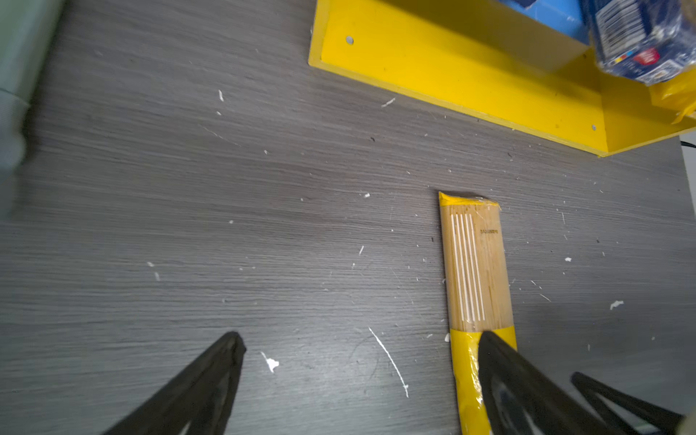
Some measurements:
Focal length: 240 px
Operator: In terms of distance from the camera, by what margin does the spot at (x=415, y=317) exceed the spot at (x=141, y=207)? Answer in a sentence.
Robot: That's about 0.060 m.
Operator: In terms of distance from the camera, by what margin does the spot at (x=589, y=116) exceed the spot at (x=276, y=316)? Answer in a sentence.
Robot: That's about 0.176 m.
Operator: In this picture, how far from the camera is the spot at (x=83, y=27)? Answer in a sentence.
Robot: I'd estimate 0.216 m.
